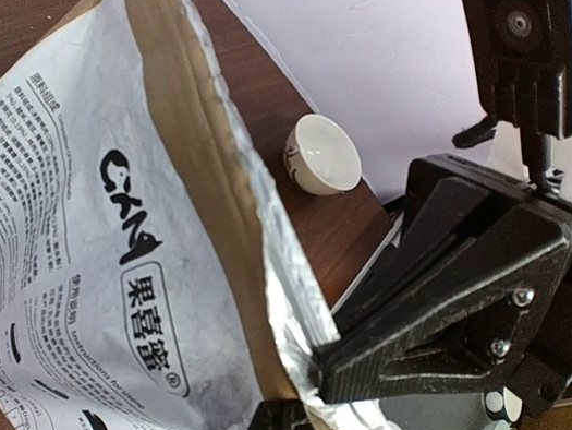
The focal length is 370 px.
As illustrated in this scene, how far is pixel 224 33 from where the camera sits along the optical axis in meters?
0.560

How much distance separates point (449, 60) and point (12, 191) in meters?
0.584

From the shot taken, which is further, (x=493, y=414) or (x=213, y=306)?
(x=493, y=414)

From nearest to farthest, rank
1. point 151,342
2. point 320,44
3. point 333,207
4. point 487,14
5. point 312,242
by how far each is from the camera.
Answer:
point 487,14
point 151,342
point 312,242
point 333,207
point 320,44

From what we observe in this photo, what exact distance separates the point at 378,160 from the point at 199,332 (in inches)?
23.65

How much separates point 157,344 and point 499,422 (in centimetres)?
69.6

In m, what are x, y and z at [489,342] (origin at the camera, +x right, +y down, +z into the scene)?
(0.065, 0.039, 0.099)

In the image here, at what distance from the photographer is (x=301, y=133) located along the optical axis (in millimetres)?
499

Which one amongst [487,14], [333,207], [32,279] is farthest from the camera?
[333,207]

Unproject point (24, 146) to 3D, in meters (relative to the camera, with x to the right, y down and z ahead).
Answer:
(-0.113, -0.031, 0.129)

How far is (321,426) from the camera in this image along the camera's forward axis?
8.2cm

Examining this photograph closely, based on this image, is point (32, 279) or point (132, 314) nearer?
point (132, 314)

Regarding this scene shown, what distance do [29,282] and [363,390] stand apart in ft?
0.462

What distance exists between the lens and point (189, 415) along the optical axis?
4.46 inches

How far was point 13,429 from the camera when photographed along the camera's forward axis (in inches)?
8.31

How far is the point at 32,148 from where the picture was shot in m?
0.130

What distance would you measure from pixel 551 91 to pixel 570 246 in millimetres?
43

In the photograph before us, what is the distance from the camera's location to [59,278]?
12.5 centimetres

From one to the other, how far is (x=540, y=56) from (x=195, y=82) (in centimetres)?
9.2

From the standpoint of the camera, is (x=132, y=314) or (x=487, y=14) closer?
(x=487, y=14)

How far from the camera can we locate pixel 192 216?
0.099m

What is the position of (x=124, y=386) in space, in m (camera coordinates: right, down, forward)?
(-0.061, 0.065, 0.120)

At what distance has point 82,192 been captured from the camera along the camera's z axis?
0.405 feet
